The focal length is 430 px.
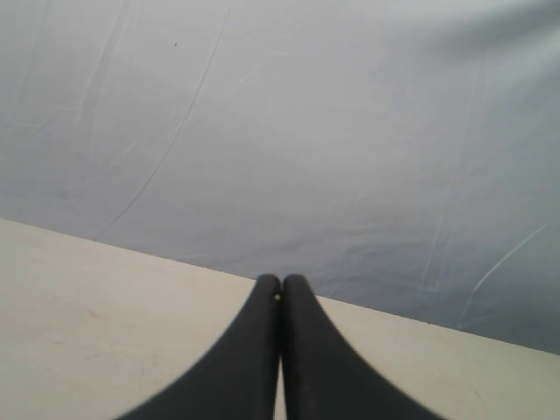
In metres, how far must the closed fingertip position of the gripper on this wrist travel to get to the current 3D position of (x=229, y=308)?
0.547

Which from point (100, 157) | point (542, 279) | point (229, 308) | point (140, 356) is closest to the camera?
point (140, 356)

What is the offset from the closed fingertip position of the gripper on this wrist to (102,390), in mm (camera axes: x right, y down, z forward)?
(-168, 158, 293)

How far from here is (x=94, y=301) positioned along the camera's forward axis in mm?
541

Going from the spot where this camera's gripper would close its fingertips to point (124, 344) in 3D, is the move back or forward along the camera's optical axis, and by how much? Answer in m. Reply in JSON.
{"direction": "forward", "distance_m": 0.366}

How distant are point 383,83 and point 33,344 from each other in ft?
2.174

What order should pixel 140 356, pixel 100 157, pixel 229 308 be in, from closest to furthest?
pixel 140 356
pixel 229 308
pixel 100 157

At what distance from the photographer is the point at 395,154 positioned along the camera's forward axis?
838 mm

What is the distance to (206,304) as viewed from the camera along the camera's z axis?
2.069 ft

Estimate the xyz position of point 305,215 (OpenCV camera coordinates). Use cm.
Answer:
(5.5, 5.0, 86.1)

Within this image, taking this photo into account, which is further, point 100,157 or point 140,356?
point 100,157

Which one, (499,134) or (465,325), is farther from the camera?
(465,325)

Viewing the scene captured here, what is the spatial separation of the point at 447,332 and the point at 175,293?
1.826ft

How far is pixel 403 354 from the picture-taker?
703 mm

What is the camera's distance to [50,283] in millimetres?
543

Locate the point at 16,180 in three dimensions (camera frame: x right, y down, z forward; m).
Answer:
(-0.469, -0.018, 0.779)

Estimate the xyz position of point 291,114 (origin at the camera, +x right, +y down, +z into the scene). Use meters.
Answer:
(0.025, -0.140, 0.790)

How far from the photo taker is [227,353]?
77mm

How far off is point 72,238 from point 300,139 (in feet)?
1.385

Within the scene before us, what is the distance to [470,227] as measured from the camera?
0.907 metres

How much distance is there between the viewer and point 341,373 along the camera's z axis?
72mm

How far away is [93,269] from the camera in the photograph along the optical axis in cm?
60.8

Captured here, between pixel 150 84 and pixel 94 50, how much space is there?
0.333 ft

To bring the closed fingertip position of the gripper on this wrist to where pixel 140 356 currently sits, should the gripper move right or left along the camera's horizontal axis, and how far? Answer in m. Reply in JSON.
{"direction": "left", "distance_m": 0.153}

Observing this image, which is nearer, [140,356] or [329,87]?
[140,356]

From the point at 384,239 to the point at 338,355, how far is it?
0.848 meters

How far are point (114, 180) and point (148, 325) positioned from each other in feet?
1.156
